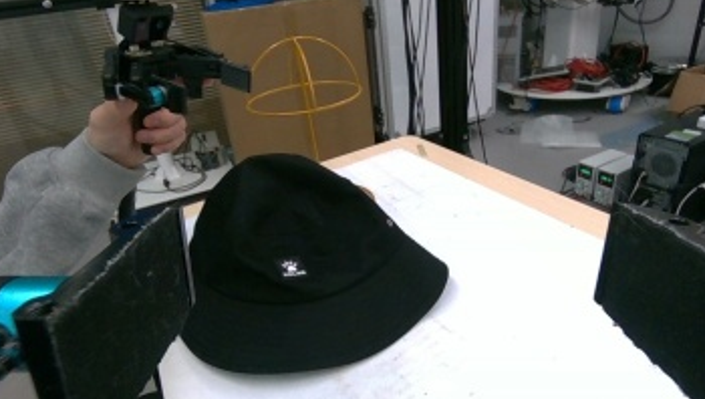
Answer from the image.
The surface at <432, 236> is it farther from camera than the surface at <579, 123>? (yes/no)

No.

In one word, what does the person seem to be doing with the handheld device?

Demonstrating

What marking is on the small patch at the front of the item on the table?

a white paw-like logo

Guess how far the surface at <319, 246> is from the lens. Measure in centimetres. Round it.

Roughly 48 centimeters.

What's the camera's distance to the hat at <309, 264>? Measure in centimetres. Round it.

Roughly 47 centimeters.

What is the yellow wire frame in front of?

The yellow wire frame is in front of a brown cardboard panel.

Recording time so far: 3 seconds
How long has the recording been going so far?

The recording has been going for 3 seconds.

Camera-to-surface at <663, 91> range? Measure in centimetres. Round it.

Roughly 303 centimeters.

